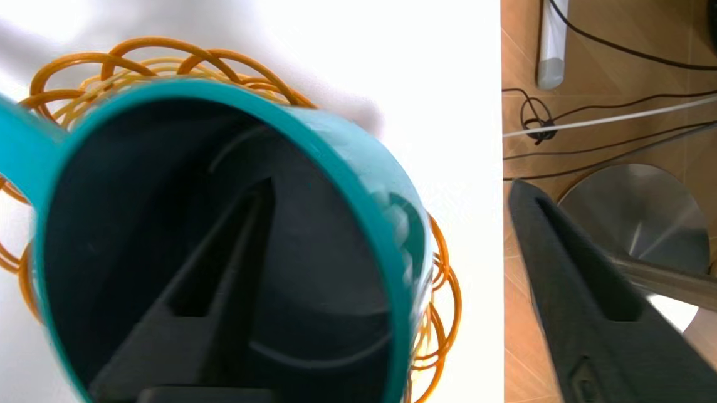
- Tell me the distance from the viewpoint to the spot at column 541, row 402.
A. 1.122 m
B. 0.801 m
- A. 1.122 m
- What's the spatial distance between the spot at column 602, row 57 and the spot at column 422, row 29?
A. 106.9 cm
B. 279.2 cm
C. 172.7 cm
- A. 106.9 cm
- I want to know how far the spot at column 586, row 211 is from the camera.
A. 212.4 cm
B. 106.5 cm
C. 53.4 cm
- B. 106.5 cm
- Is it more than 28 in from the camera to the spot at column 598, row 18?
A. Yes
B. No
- A. Yes
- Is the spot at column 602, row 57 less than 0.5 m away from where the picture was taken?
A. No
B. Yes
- A. No
